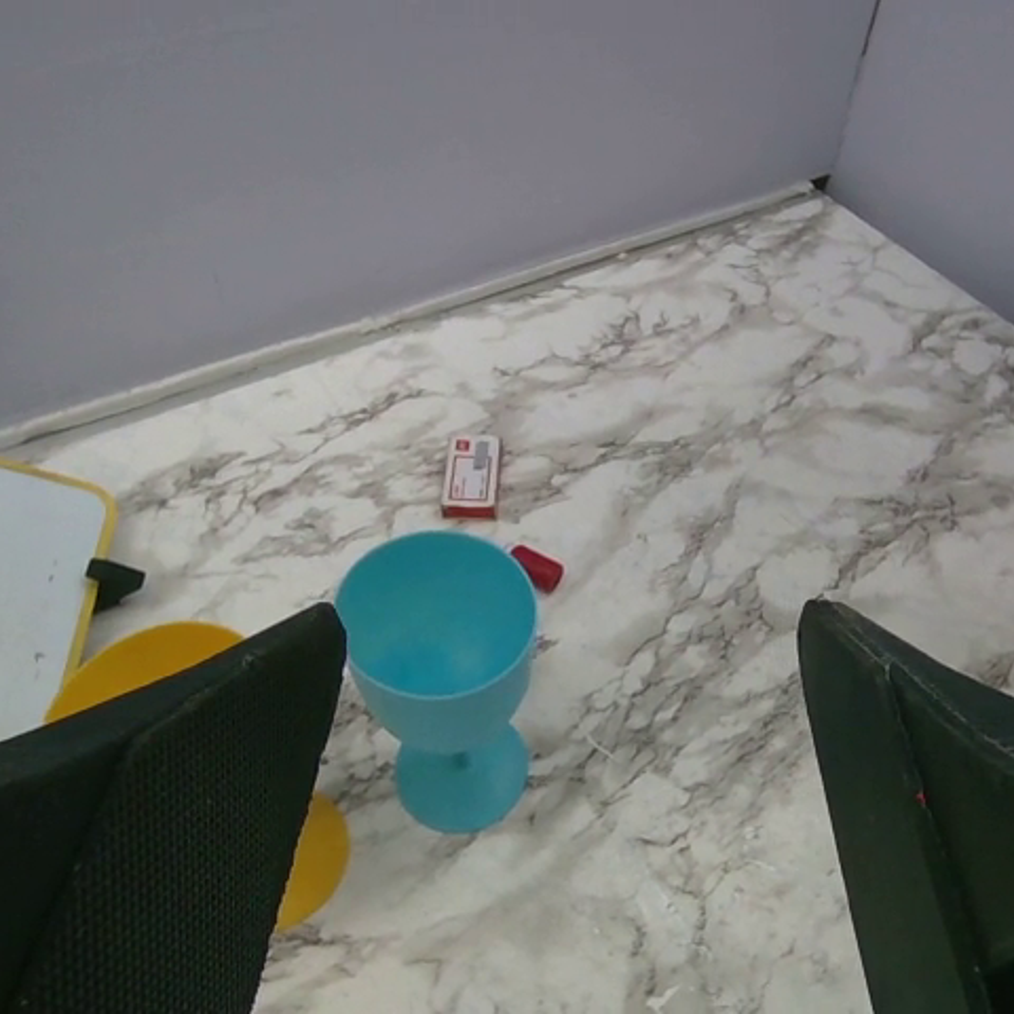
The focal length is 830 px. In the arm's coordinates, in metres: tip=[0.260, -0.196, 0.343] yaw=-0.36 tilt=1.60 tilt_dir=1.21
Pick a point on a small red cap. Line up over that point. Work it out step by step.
Small red cap: pixel (550, 575)
Where the gripper would land: (549, 1010)
Offset right in the image ≈ -0.008 m
Offset up in the image ≈ 0.246 m
Image right, in the arm's axes = (cos(yaw), sin(yaw)) = (cos(-0.36), sin(-0.36)) = (0.936, -0.352)
Image up, in the arm's axes = (-sin(yaw), cos(yaw)) = (0.352, 0.936)
Move = offset right × image right + offset up × image up = -0.008 × (0.936, -0.352) + 0.246 × (0.352, 0.936) = (0.079, 0.233) m
Goal = tip + move = (0.260, -0.196) + (0.079, 0.233) = (0.339, 0.037) m
Length of the move = √(0.079² + 0.233²) = 0.246 m
Lined up already (within 0.02 m)? 0.246 ≥ 0.02, so no
